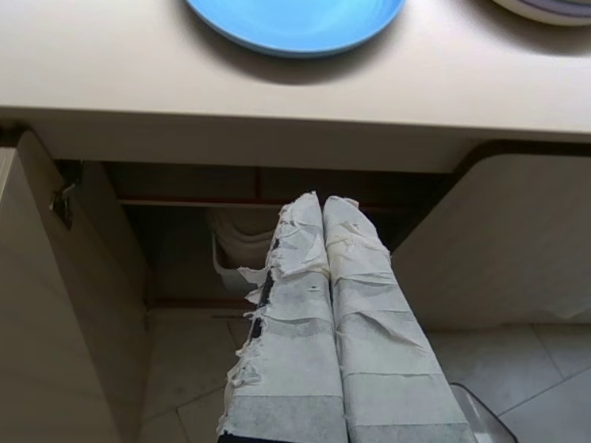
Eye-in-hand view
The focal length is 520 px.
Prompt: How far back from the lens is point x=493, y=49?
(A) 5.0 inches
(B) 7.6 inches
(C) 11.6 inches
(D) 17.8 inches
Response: D

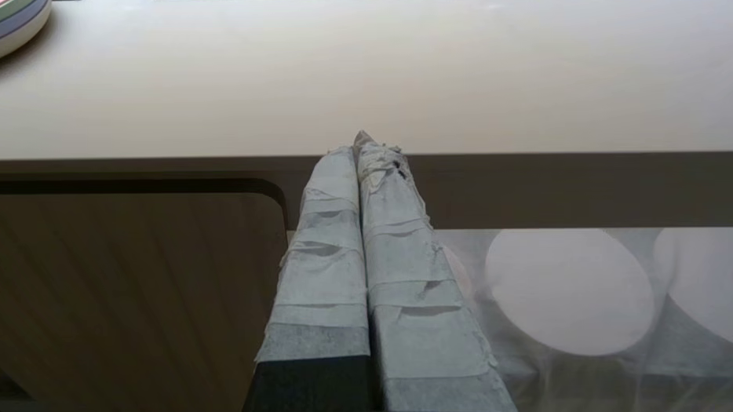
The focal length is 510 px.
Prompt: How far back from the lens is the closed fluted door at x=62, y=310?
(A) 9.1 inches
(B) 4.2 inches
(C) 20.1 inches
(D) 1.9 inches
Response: C

